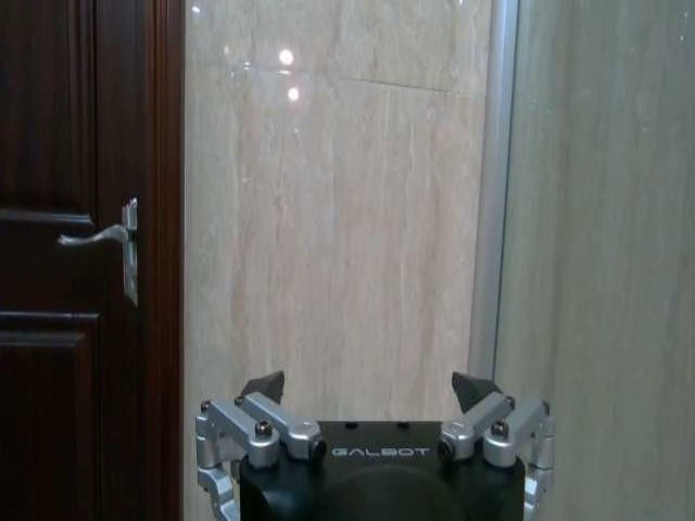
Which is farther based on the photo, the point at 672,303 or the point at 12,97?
the point at 672,303

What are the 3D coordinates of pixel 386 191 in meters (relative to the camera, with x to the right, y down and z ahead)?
(0.057, -0.097, 0.592)

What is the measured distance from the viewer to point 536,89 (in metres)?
0.599

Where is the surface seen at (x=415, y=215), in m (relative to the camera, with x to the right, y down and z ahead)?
(0.108, -0.068, 0.603)

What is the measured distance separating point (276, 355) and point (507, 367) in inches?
16.14

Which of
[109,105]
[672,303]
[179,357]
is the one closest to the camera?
[179,357]

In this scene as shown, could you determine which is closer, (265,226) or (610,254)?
(265,226)

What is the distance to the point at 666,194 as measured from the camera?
26.34 inches

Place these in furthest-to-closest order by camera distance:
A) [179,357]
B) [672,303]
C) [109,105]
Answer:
[672,303]
[109,105]
[179,357]

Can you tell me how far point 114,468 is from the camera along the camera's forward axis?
0.663 metres

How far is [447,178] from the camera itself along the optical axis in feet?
1.981

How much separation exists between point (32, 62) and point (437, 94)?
27.03 inches

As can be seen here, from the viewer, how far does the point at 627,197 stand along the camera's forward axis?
657 mm

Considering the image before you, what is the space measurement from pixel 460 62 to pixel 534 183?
0.201 metres

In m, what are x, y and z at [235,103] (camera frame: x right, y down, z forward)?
(-0.182, -0.194, 0.549)

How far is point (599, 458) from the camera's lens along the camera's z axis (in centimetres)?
69.6

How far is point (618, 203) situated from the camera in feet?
2.150

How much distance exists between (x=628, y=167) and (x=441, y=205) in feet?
1.206

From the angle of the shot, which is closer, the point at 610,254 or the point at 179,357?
the point at 179,357

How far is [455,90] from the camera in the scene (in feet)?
1.942

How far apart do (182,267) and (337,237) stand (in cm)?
24.6

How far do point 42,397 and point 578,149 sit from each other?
102.4 centimetres

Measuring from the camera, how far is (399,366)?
622 millimetres
